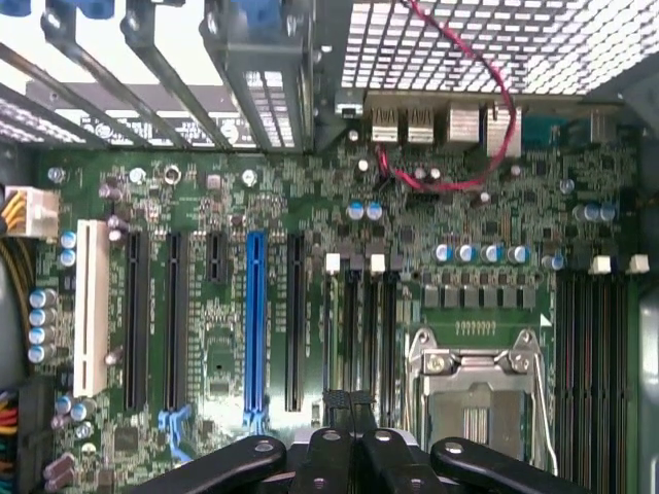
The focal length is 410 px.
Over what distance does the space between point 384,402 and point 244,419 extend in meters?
0.073

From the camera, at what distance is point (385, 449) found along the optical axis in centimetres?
9.5

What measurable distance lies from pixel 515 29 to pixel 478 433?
190 millimetres

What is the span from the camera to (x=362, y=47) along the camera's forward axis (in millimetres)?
145

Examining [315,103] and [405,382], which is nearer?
[315,103]

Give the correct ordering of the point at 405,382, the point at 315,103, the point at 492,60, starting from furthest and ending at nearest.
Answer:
the point at 405,382
the point at 315,103
the point at 492,60

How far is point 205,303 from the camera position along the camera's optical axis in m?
0.214

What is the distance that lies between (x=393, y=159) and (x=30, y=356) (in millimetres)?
212

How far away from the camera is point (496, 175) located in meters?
0.220

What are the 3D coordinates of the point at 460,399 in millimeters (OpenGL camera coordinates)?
(70, -79, -214)

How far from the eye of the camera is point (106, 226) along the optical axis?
206 millimetres

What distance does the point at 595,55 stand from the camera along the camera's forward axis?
5.81 inches

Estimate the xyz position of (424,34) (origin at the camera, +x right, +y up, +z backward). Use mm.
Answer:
(32, 74, -136)

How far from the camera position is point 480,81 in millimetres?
173

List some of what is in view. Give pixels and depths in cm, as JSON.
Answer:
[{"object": "motherboard", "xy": [309, 309], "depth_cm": 21.5}]

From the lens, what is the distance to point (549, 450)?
21.4cm

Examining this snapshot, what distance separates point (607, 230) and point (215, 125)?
213 mm

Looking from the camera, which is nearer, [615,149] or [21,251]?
[21,251]
